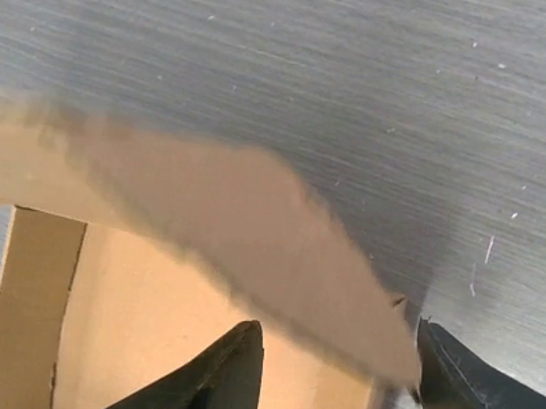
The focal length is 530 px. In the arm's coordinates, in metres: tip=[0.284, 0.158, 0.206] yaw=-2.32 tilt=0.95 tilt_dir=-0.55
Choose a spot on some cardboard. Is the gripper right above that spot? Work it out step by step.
Cardboard: at (103, 309)
Going straight down, the gripper lands at: (420, 306)
Offset right in the image ≈ -0.234 m
Offset up in the image ≈ -0.004 m
Image right, in the arm's axes = (cos(yaw), sin(yaw)) = (cos(-2.32), sin(-2.32)) = (-0.681, -0.732)
Image up, in the arm's axes = (-sin(yaw), cos(yaw)) = (0.732, -0.681)
Move = offset right × image right + offset up × image up = -0.234 × (-0.681, -0.732) + (-0.004) × (0.732, -0.681) = (0.156, 0.174) m
New position = tip + move = (0.284, 0.158) + (0.156, 0.174) = (0.440, 0.332) m
Length of the move = √(0.156² + 0.174²) = 0.234 m
Lined up (within 0.02 m)? 0.234 ≥ 0.02, so no
